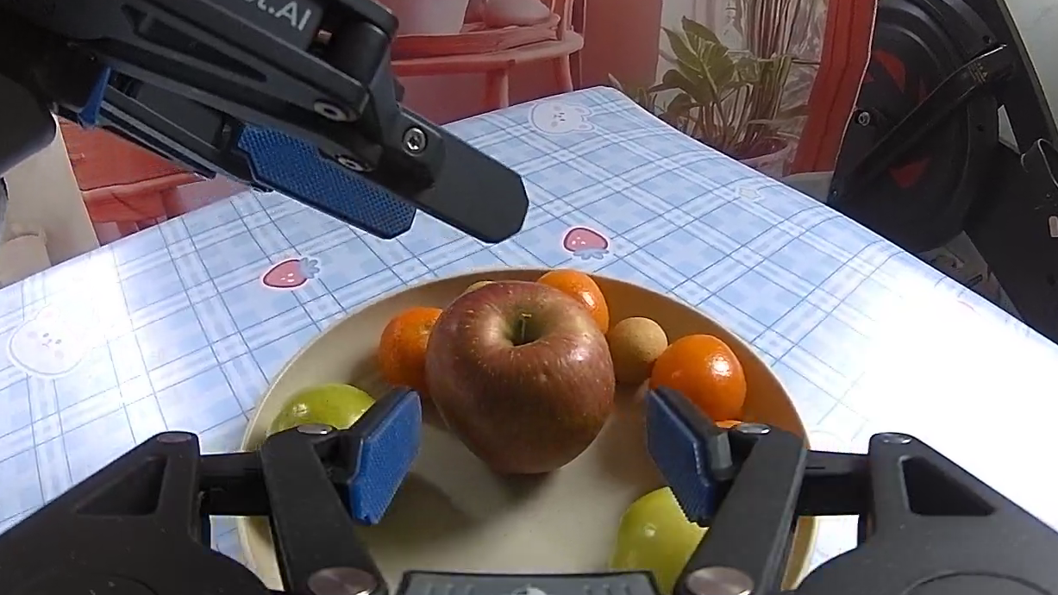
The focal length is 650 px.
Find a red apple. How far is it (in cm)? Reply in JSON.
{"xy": [522, 373], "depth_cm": 18.1}
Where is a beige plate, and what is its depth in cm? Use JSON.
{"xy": [454, 514], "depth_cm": 20.0}
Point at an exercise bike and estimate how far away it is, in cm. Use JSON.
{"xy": [929, 172], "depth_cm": 93.2}
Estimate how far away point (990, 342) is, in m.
0.274
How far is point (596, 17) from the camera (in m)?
0.821
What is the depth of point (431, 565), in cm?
18.3
